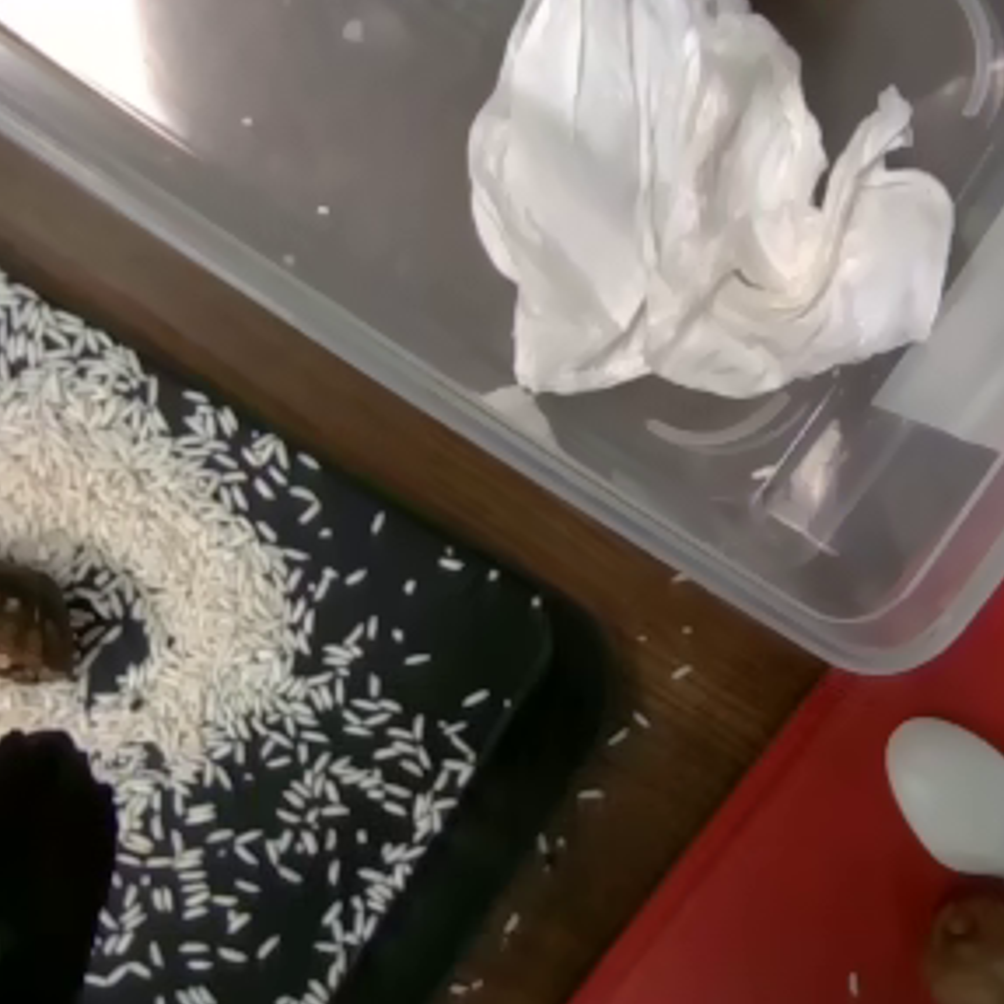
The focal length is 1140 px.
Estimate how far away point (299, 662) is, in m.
0.285
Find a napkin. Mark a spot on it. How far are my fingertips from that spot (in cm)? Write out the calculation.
Where the fingertips would meet: pixel (640, 794), depth ≈ 9.5 cm
Napkin: pixel (704, 201), depth ≈ 27.2 cm
Forward = object depth − fingertip depth = 27.2 − 9.5 = 17.7 cm
Right of the fingertips ≈ 1.4 cm
Down from the fingertips ≈ -7.9 cm
Total distance = √(forward² + right² + down²) = √(17.7² + 1.4² + (-7.9)²) = 19.4 cm
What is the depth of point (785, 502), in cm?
30.3
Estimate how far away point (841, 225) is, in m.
0.284
